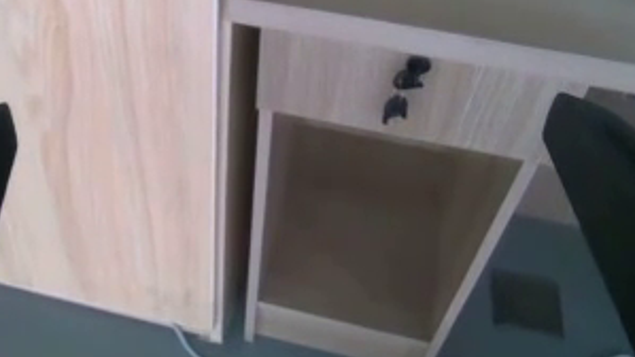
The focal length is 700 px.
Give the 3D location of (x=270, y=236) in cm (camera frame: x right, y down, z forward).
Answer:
(-6.5, 7.7, 94.0)

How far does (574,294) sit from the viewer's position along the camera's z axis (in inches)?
44.86

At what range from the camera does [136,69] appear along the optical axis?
0.617 metres

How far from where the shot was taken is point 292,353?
40.21 inches

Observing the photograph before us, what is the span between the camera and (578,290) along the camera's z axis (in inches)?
45.00

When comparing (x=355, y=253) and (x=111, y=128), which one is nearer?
(x=111, y=128)

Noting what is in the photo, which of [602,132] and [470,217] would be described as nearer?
[602,132]

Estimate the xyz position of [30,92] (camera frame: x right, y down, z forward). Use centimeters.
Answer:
(-28.0, -8.3, 65.5)

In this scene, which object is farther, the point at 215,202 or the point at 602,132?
the point at 215,202

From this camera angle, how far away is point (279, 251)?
39.43 inches

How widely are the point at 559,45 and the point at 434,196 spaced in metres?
0.546

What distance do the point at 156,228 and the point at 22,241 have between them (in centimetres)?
20.2

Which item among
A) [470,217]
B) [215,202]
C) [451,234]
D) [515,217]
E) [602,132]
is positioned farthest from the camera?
[515,217]

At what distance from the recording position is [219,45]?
59.0cm

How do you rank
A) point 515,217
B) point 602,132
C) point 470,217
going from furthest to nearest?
point 515,217 → point 470,217 → point 602,132

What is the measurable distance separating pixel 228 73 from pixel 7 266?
499 millimetres

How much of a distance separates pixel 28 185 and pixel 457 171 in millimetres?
552

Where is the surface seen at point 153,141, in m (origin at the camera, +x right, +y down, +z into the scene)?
(-0.164, -0.036, 0.685)

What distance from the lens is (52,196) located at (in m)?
0.777

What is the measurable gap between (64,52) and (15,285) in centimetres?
47.1

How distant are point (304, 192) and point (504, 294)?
1.109ft

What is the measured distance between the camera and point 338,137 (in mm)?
1138

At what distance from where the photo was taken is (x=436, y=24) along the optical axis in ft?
1.832
